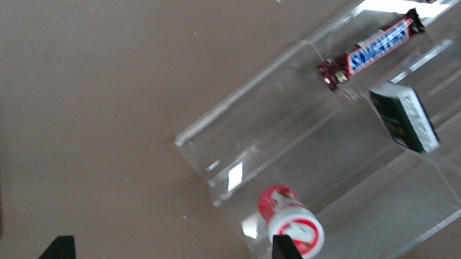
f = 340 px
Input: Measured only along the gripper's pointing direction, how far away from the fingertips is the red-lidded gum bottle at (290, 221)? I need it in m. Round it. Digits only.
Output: 0.18
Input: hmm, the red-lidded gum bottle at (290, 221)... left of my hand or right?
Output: right
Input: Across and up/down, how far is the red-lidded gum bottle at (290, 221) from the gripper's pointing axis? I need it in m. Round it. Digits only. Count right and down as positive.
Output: (0.10, 0.07)
